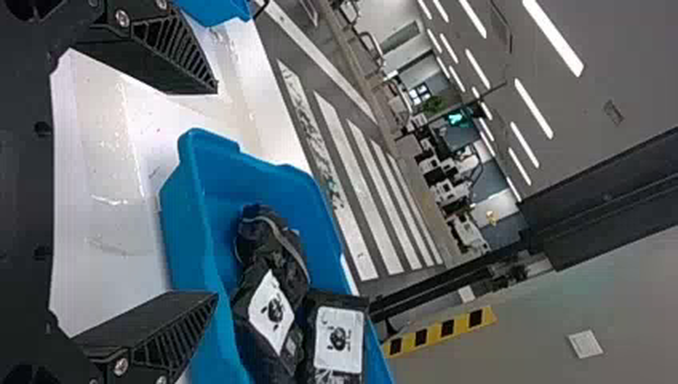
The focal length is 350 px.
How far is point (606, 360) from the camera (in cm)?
187.1
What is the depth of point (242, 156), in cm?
37.6
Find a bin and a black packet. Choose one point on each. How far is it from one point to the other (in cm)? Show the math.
Bin: at (219, 180), depth ≈ 37.9 cm
Black packet: at (335, 330), depth ≈ 40.0 cm
Offset in the image plane ≈ 21.3 cm
Depth offset = 40.0 - 37.9 = 2.1 cm
Total distance = √(offset in the image plane² + depth offset²) = √(21.3² + 2.1²) = 21.4 cm
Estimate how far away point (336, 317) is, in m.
0.405
